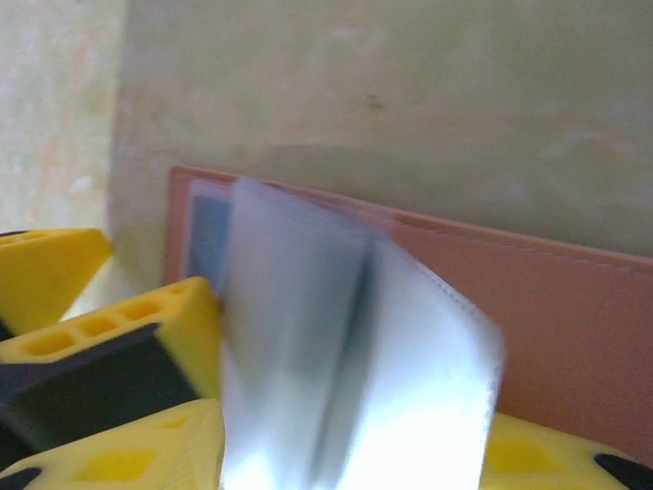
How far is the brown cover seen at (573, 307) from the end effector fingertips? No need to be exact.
6 cm.

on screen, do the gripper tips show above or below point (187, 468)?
Above.

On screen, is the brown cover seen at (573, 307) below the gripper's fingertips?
No.

